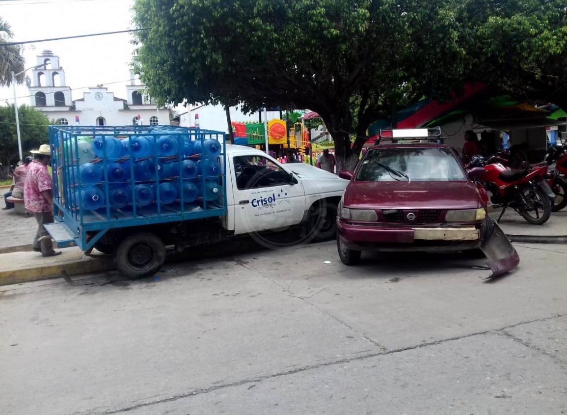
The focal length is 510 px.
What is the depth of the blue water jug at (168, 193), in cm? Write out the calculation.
Edges: (167, 182), (167, 204)
Actual size ≈ 30.1 cm
Size in pixels = 204 - 182 = 22 px
Depth = focal length · actual size / size in pixels = 510 · 30.1 / 22 = 697.8 cm
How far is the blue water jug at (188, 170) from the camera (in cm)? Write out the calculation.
Edges: (189, 159), (189, 178)
Actual size ≈ 25.8 cm
Size in pixels = 178 - 159 = 19 px
Depth = focal length · actual size / size in pixels = 510 · 25.8 / 19 = 692.5 cm
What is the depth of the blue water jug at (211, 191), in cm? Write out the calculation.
Edges: (212, 181), (212, 201)
Actual size ≈ 29.1 cm
Size in pixels = 201 - 181 = 20 px
Depth = focal length · actual size / size in pixels = 510 · 29.1 / 20 = 742.0 cm
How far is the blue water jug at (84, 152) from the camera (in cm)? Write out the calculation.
Edges: (81, 136), (81, 165)
Actual size ≈ 36.5 cm
Size in pixels = 165 - 136 = 29 px
Depth = focal length · actual size / size in pixels = 510 · 36.5 / 29 = 641.9 cm
